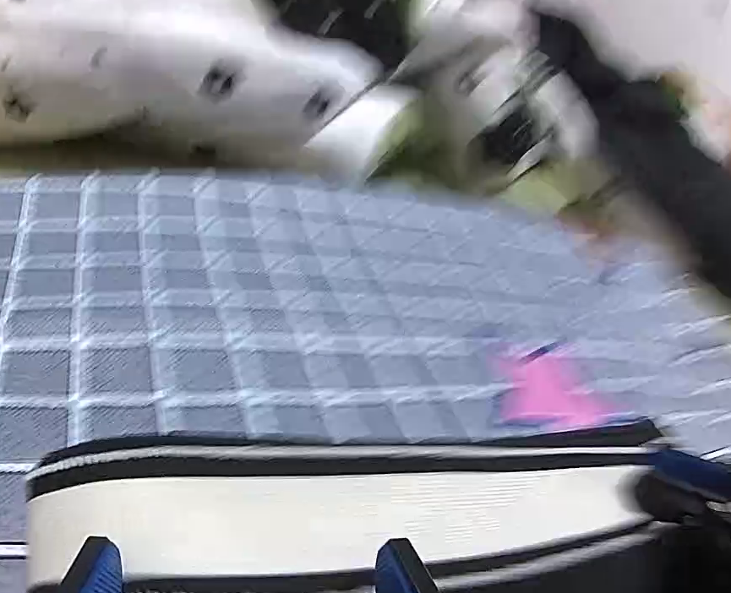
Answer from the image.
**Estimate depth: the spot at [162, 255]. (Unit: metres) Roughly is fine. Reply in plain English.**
The image puts the spot at [162, 255] at a depth of 0.31 m.

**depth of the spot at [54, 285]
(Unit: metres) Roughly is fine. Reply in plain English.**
Measured from the camera, the spot at [54, 285] is 0.26 m away.

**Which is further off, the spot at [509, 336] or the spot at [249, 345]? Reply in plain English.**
Looking at the spot at [509, 336] and the spot at [249, 345], the one further back is the spot at [509, 336].

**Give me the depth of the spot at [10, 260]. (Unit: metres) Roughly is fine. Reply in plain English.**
The z-distance from the camera to the spot at [10, 260] is 0.26 m.

